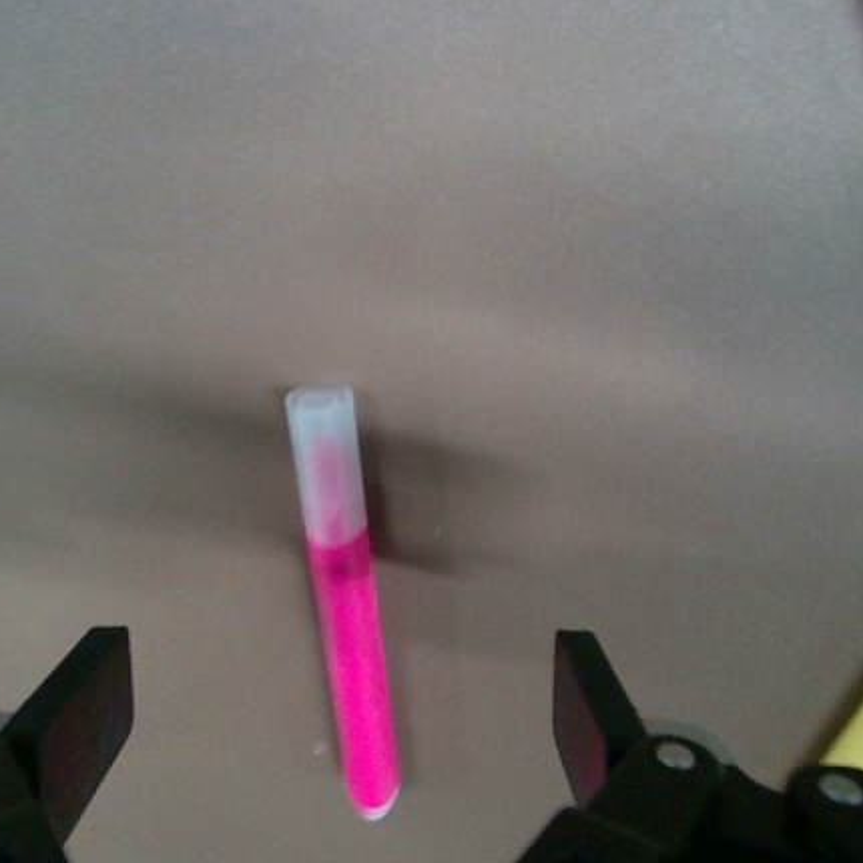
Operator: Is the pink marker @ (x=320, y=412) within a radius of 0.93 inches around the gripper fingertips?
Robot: No
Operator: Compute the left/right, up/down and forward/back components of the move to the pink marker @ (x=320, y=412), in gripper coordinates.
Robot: Left 0.2 inches; up 2.2 inches; forward 0.8 inches
